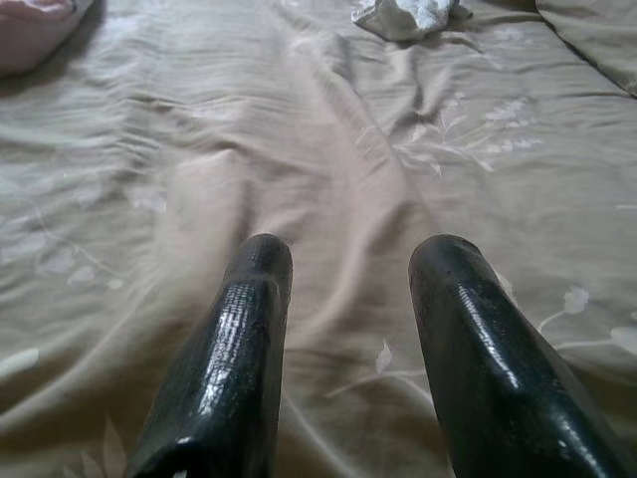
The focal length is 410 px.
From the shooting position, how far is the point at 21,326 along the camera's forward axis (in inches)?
8.47

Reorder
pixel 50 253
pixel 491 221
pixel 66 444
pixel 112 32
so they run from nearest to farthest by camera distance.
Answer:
1. pixel 66 444
2. pixel 50 253
3. pixel 491 221
4. pixel 112 32

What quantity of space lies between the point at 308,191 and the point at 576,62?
0.429m

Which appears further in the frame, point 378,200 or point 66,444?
point 378,200

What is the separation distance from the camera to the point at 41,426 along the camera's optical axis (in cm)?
18.2

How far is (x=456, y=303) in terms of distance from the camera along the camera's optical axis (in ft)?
0.238

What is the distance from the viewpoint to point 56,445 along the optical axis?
0.592ft

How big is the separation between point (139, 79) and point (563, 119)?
0.435 m

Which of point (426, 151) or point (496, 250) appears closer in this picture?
point (496, 250)

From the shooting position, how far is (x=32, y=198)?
27.9 cm

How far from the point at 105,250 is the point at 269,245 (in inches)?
8.11

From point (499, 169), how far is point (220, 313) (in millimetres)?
335

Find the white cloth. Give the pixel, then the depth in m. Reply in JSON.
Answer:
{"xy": [408, 15], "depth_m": 0.498}

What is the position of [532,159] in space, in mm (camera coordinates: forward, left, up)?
(357, -192, 71)

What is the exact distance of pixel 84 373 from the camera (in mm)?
192

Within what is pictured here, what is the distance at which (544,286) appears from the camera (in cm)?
25.5

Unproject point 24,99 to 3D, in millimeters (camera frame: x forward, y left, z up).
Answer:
(355, 266, 125)

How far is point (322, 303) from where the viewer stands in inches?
9.17
